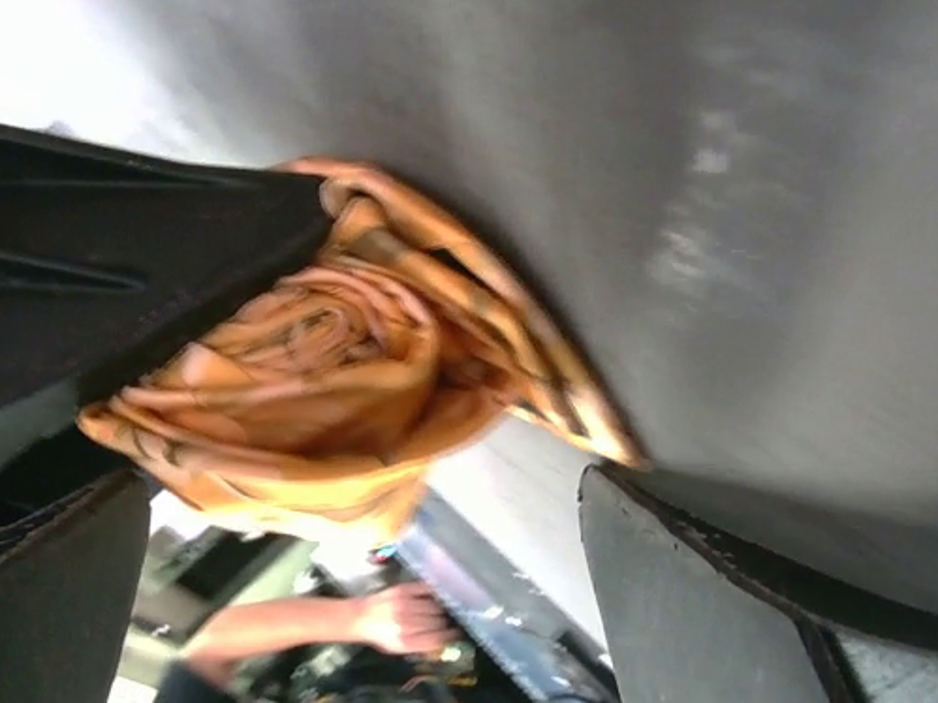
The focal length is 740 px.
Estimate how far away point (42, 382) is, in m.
0.113
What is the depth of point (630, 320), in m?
0.097
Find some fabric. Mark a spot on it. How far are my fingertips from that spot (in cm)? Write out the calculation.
Where the fingertips would meet: at (366, 482), depth ≈ 14.9 cm
Fabric: at (299, 421), depth ≈ 11.8 cm
Forward = object depth - fingertip depth = 11.8 - 14.9 = -3.1 cm
Right of the fingertips ≈ -1.0 cm
Down from the fingertips ≈ -1.4 cm
Straight-line distance = sqrt(forward^2 + right^2 + down^2) = sqrt((-3.1)^2 + (-1.0)^2 + (-1.4)^2) = 3.5 cm
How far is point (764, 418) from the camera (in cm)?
8.9
